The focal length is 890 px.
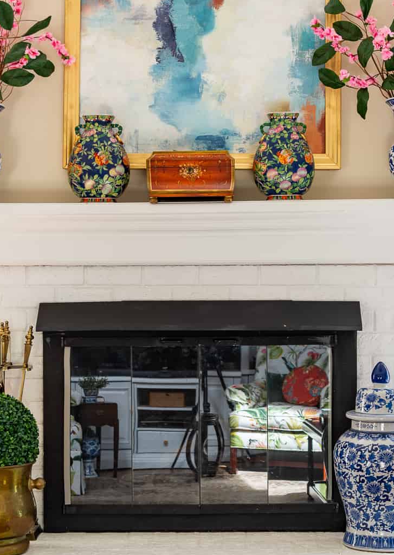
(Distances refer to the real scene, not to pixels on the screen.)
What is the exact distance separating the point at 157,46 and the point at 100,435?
1399 millimetres

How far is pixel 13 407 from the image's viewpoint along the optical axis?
115 inches

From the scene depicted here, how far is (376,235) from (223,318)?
617 millimetres

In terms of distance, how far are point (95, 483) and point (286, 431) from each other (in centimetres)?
69

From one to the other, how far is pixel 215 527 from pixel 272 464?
291 millimetres

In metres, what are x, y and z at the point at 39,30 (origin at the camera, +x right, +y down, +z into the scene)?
(-0.56, -0.88, 3.14)

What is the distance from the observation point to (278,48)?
10.4ft

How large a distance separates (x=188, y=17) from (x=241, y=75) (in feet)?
0.94

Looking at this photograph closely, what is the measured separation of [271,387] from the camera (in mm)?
3143

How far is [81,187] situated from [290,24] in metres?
0.96

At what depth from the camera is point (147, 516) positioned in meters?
3.15

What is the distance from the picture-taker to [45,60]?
308 centimetres

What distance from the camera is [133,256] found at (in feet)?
10.4

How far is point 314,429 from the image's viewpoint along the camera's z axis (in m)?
3.16

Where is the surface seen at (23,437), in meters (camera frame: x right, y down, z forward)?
(-0.56, 0.51, 2.90)

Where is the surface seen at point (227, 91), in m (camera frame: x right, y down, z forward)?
(0.11, -0.67, 3.19)

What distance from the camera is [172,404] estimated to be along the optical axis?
124 inches

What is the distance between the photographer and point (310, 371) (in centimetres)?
315
